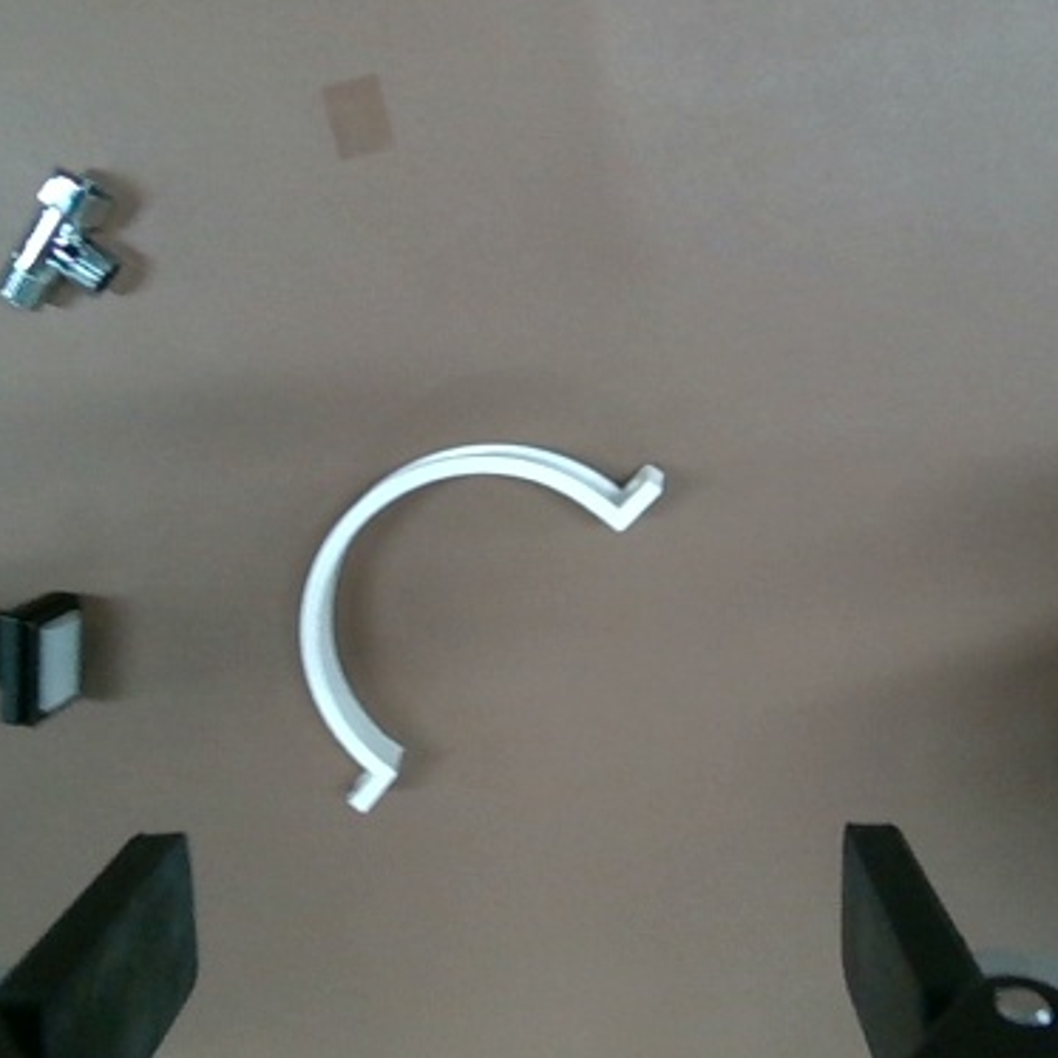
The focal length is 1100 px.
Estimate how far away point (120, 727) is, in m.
0.493
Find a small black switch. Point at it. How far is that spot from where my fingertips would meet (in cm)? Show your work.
Where the fingertips would meet: pixel (524, 850), depth ≈ 16.4 cm
Small black switch: pixel (21, 656), depth ≈ 45.4 cm
Forward = object depth − fingertip depth = 45.4 − 16.4 = 29.0 cm
Right of the fingertips ≈ -22.8 cm
Down from the fingertips ≈ 3.0 cm
Distance = √(forward² + right² + down²) = √(29.0² + (-22.8)² + 3.0²) = 37.0 cm
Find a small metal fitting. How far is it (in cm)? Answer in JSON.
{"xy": [49, 245], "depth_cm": 44.0}
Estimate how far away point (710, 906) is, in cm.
51.4
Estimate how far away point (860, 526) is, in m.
0.479
